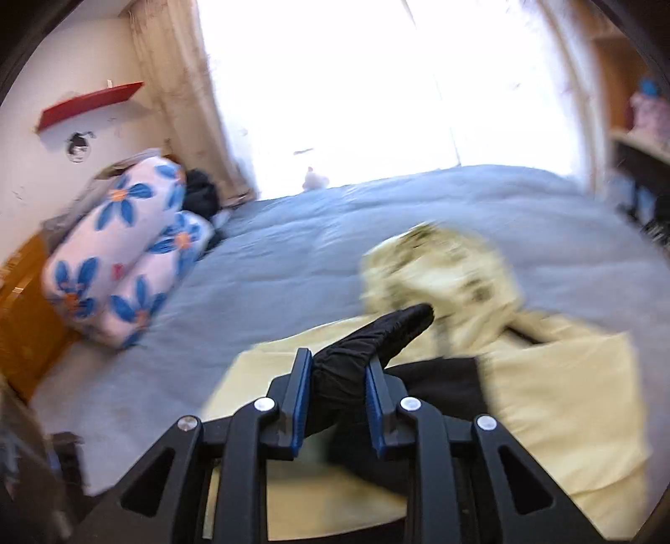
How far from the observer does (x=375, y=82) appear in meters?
0.844

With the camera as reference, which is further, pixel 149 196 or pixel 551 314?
pixel 149 196

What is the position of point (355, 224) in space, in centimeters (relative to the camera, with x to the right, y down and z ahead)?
(5.3, -17.3, 69.0)

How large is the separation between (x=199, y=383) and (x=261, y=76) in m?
1.358

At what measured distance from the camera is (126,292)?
56.9cm

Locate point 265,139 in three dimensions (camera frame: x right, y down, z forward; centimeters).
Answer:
(-36.8, -77.0, 114.0)

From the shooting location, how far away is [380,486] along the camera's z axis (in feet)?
0.654

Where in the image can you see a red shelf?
[88,105]

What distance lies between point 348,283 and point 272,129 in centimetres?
106.9

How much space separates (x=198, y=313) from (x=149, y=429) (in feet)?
1.079

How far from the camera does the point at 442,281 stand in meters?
0.395

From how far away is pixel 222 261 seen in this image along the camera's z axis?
784 millimetres

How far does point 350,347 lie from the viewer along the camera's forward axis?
11.4cm

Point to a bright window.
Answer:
[335,84]

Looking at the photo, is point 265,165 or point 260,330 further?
point 265,165

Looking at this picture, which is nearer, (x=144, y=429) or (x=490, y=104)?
(x=144, y=429)

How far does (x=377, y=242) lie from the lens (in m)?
0.583

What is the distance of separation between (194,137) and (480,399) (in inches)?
63.33

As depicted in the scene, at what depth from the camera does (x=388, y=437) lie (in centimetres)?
6.2
